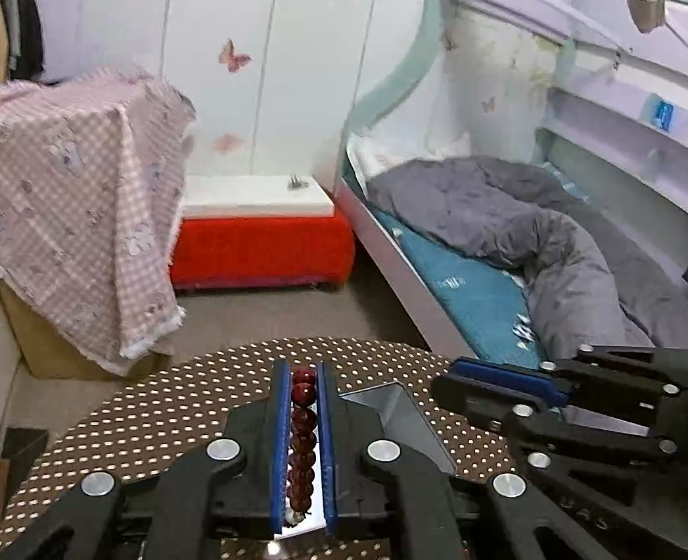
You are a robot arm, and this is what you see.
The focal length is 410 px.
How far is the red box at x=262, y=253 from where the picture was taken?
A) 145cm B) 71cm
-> A
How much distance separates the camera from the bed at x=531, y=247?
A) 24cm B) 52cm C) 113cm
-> C
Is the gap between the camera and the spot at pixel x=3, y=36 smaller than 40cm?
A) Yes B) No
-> B
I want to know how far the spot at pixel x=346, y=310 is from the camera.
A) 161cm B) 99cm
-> A
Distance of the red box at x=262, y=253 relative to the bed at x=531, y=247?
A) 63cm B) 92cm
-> B
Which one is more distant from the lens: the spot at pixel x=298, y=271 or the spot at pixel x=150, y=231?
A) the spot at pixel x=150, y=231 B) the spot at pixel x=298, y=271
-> B
